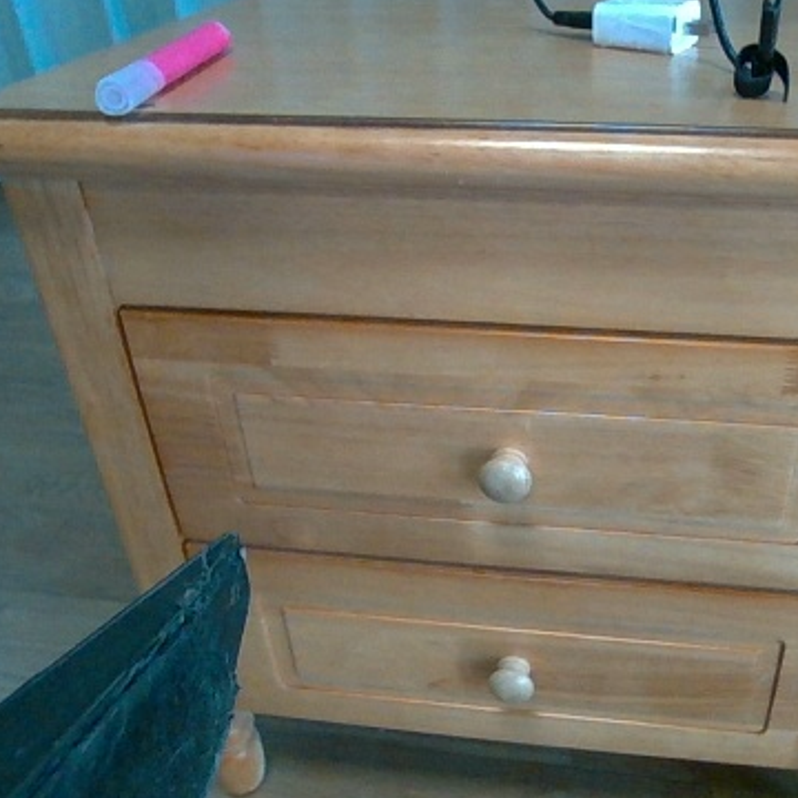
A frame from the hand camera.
Query: whats the distance to the top drawer near column 699, row 459 from the gripper fingers
Give it in cm. Number only.
Result: 33
